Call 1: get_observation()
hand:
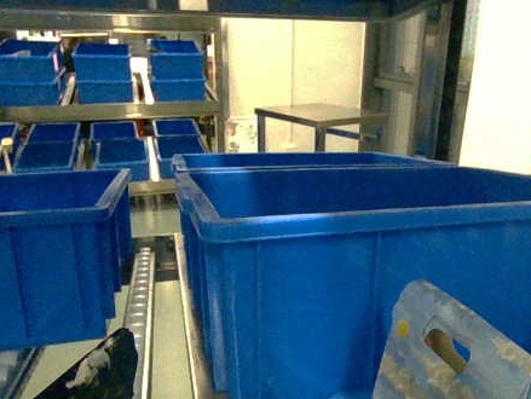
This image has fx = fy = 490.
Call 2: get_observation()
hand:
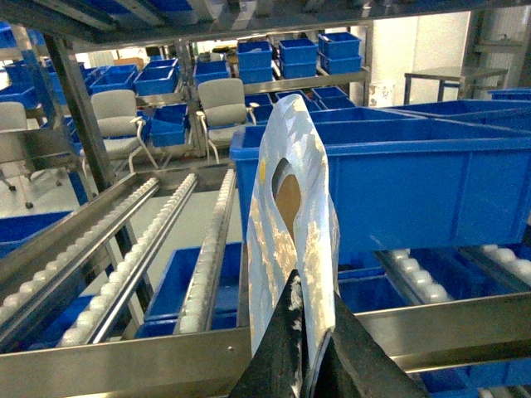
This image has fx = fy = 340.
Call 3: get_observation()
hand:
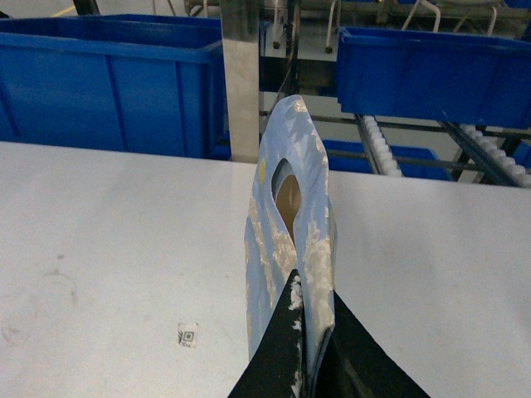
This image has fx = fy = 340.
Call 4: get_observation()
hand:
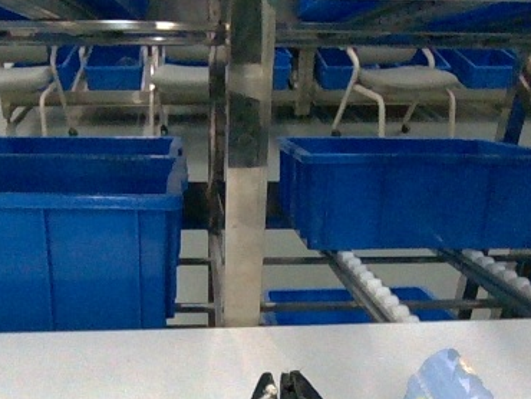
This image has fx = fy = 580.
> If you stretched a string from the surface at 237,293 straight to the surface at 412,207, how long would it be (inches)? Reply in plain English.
21.5 in
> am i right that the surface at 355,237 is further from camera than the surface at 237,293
yes
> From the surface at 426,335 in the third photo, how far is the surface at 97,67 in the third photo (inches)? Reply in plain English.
approx 20.3 in
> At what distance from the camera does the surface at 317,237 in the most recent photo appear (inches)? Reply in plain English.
It's roughly 40.8 in from the lens.
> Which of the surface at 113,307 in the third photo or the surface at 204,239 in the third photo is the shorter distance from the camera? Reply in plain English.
The surface at 113,307 in the third photo is the nearer one.
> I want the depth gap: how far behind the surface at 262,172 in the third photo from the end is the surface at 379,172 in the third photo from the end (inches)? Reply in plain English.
About 13.0 in further away.
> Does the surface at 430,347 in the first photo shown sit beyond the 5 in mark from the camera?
yes
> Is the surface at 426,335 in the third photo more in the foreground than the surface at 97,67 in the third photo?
yes
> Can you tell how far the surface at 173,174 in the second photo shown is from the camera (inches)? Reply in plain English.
50.3 in.
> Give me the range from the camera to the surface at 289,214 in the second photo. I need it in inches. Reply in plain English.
Close to 4.8 in.
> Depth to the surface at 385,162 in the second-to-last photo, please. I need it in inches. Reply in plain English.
23.1 in, roughly.
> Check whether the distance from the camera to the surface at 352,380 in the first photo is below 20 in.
yes
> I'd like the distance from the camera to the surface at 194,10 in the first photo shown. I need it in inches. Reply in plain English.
Approximately 35.1 in.
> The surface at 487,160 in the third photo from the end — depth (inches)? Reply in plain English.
Around 19.2 in.
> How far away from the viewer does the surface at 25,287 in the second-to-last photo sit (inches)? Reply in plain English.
Around 11.9 in.
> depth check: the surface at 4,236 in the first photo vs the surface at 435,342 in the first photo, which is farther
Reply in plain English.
The surface at 4,236 in the first photo.
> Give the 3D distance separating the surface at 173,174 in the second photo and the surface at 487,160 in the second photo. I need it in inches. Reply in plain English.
Best guess: 41.6 in.
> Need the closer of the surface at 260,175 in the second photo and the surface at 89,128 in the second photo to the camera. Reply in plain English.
It looks like the surface at 260,175 in the second photo is nearer.
